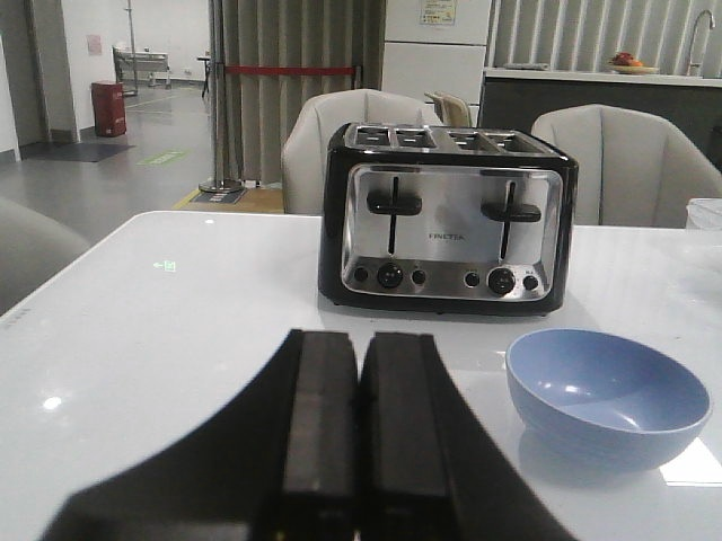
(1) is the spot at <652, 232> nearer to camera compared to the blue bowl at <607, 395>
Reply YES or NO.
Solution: NO
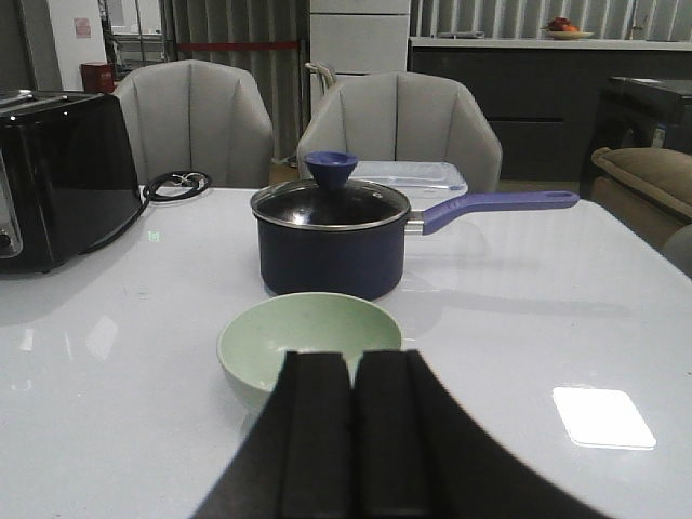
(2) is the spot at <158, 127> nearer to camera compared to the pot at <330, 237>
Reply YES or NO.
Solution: NO
